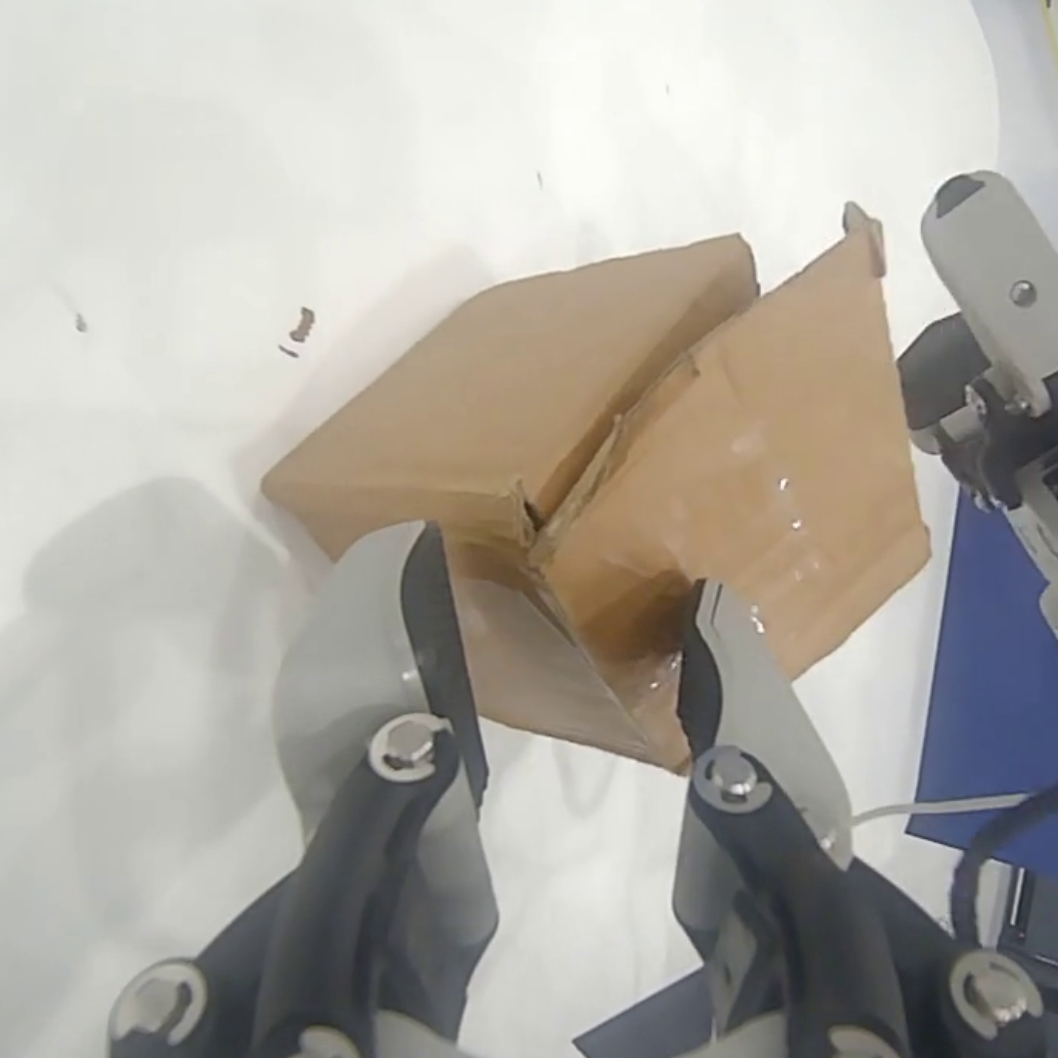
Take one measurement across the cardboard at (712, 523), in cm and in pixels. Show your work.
Actual size ≈ 11.5 cm
Edges: (507, 284), (824, 653)
Size in the image = √((824 - 507)² + (653 - 284)²) = 486 px
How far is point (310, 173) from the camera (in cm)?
15.6
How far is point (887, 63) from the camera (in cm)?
38.1
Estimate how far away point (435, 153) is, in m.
0.180
